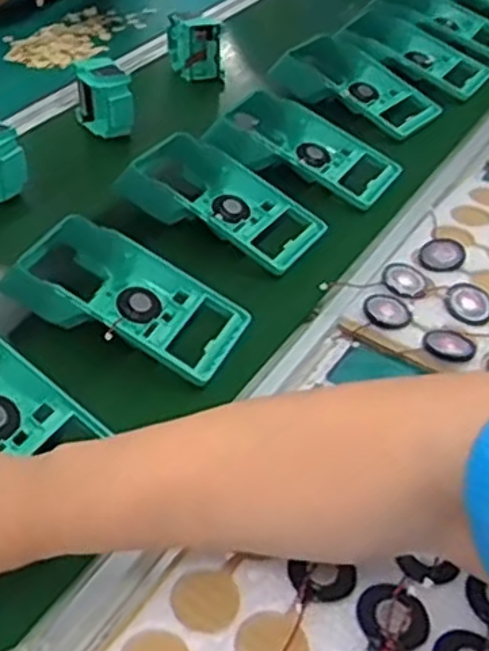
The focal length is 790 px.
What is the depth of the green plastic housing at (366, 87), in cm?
88.7
